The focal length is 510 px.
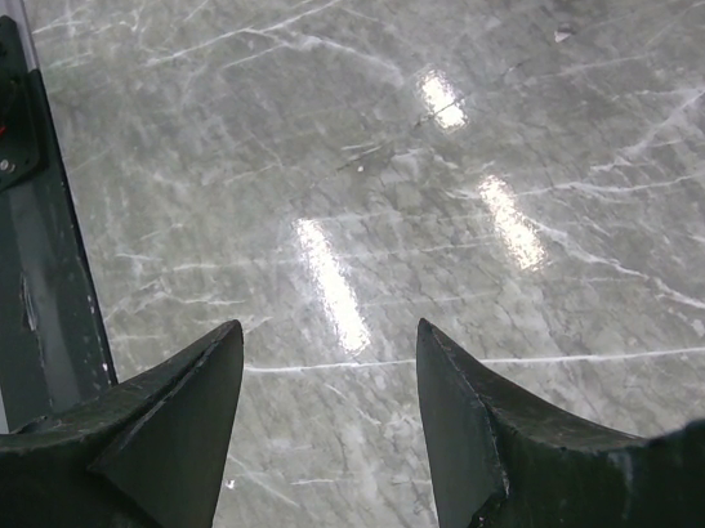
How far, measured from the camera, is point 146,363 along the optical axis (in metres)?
0.402

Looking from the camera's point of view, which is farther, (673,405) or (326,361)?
(326,361)

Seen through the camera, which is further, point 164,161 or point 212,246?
point 164,161

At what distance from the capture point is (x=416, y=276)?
13.39 inches

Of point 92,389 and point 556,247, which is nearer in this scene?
point 556,247

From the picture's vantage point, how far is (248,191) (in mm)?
399

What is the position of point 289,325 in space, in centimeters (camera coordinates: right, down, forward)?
(-4.6, 4.4, 36.5)

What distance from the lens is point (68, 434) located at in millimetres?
68

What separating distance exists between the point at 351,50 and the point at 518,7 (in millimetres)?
123

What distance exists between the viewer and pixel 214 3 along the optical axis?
45.0 cm

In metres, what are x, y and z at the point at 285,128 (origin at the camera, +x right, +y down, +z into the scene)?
(-0.053, -0.107, 0.399)

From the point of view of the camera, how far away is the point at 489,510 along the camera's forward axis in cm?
7.3

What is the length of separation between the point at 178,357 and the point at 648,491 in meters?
0.096

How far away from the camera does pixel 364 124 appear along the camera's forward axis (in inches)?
14.77

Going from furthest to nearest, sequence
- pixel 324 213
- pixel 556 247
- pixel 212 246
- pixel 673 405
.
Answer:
pixel 212 246, pixel 324 213, pixel 556 247, pixel 673 405

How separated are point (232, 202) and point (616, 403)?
0.300m

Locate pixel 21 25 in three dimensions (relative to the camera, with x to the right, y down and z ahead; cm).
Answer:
(-35.9, -25.9, 54.2)

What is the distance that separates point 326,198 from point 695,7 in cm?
26.1

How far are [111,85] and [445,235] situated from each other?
0.354 meters

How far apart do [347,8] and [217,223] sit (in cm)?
19.8

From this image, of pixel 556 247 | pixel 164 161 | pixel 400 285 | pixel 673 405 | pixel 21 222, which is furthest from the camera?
pixel 21 222

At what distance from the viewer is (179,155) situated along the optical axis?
16.95 inches

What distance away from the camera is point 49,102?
0.503 metres
